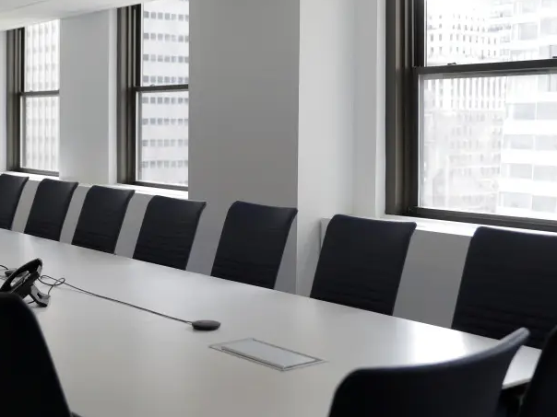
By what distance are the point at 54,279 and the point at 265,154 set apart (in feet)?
8.61

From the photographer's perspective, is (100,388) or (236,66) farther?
(236,66)

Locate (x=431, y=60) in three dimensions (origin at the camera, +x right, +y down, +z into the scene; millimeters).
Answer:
(1115, -1098, 6284)

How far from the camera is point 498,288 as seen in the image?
3.58 metres

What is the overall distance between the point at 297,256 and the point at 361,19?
73.3 inches

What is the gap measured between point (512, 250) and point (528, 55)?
8.11ft

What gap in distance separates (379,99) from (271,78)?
83 cm

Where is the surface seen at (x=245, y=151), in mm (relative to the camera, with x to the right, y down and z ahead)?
(-257, -446, 6527)

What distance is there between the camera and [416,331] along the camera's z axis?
10.8ft

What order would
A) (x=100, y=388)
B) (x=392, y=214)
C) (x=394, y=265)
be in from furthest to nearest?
(x=392, y=214) > (x=394, y=265) > (x=100, y=388)

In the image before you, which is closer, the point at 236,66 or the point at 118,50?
the point at 236,66

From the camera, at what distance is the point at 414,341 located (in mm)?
3148

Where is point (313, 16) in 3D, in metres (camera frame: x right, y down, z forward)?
(0.25, -1.42, 6.15)

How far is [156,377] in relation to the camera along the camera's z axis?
2580mm

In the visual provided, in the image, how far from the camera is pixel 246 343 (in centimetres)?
301

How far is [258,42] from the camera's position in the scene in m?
6.33

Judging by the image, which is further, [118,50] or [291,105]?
[118,50]

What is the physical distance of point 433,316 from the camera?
18.5 feet

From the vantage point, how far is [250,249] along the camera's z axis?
452cm

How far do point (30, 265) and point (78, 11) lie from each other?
6059mm

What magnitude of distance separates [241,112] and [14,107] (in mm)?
5584

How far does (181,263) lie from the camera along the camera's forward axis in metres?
4.85

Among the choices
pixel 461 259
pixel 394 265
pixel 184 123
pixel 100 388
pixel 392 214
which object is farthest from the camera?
pixel 184 123
